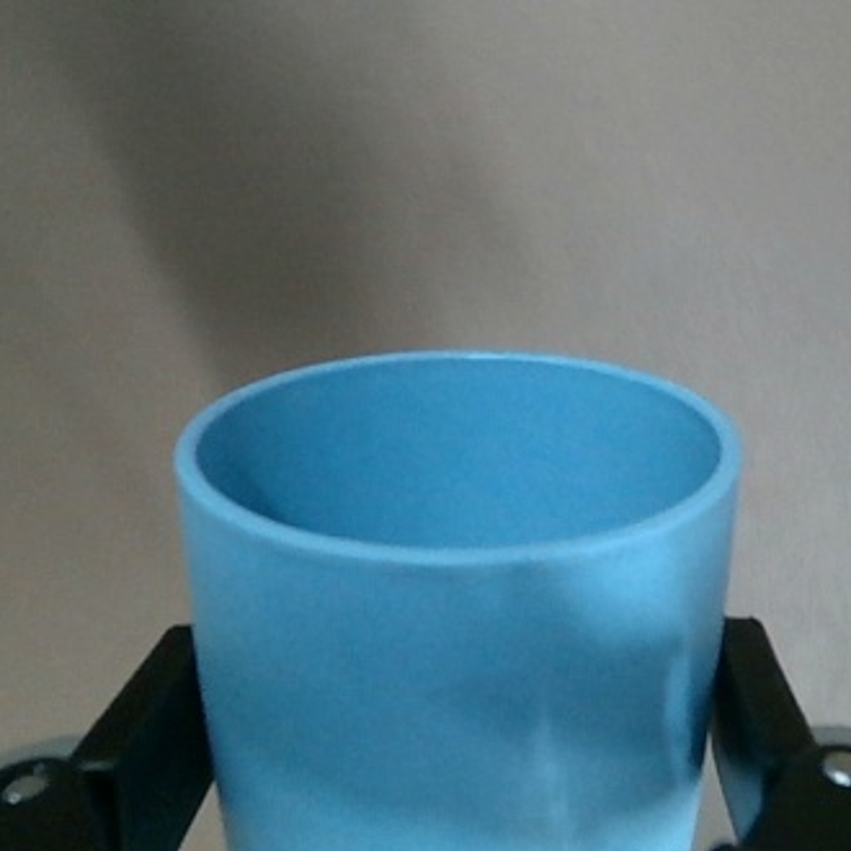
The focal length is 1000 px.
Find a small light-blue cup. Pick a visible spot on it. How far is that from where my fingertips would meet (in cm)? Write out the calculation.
Where the fingertips would meet: pixel (466, 656), depth ≈ 16.4 cm
Small light-blue cup: pixel (529, 687), depth ≈ 12.0 cm
Ahead = object depth − fingertip depth = 12.0 − 16.4 = -4.4 cm
Right of the fingertips ≈ 1.1 cm
Down from the fingertips ≈ -1.2 cm
Straight-line distance = √(ahead² + right² + down²) = √((-4.4)² + 1.1² + (-1.2)²) = 4.7 cm
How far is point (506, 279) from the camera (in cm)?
31.9
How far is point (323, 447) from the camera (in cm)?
17.5
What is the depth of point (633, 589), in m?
0.122
